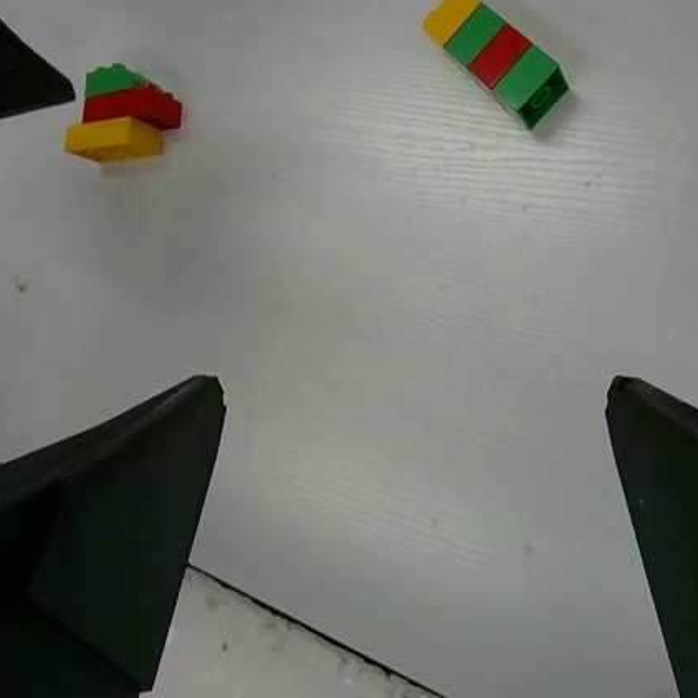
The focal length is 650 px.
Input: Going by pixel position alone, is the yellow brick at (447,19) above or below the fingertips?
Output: Above.
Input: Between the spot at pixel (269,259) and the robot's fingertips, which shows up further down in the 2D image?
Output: The robot's fingertips.
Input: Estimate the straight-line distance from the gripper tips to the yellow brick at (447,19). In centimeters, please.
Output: Approx. 27.2 cm.
